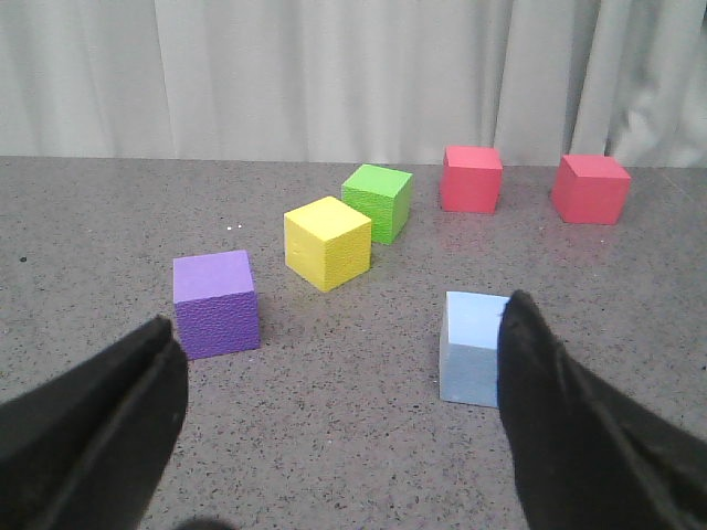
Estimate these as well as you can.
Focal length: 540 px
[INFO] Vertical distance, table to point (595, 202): 2.8 cm
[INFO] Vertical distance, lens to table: 32.2 cm
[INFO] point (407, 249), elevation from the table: 0.0 cm
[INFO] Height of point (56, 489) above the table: 25.7 cm
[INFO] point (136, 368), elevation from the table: 25.6 cm
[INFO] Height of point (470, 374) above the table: 3.2 cm
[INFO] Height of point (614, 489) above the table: 25.5 cm
